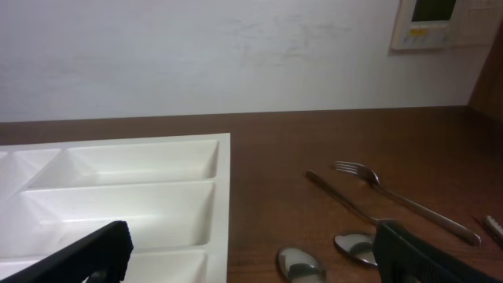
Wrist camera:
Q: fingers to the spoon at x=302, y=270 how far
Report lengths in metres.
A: My estimate: 0.204 metres.
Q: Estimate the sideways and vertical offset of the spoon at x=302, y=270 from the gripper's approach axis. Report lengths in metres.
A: To line the gripper up with the spoon at x=302, y=270 in its own frame, it should move 0.055 metres right and 0.161 metres down.
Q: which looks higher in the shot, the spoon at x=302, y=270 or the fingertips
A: In the shot, the fingertips appear higher than the spoon at x=302, y=270.
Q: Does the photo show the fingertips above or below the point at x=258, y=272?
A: The fingertips appear above the point at x=258, y=272 in the photo.
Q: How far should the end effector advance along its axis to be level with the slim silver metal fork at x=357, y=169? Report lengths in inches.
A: 11.1 inches more.
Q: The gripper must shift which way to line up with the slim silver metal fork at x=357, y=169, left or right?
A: right
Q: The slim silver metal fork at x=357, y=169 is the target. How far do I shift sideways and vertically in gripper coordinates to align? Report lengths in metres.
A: Move the gripper 0.171 metres right and 0.140 metres down.
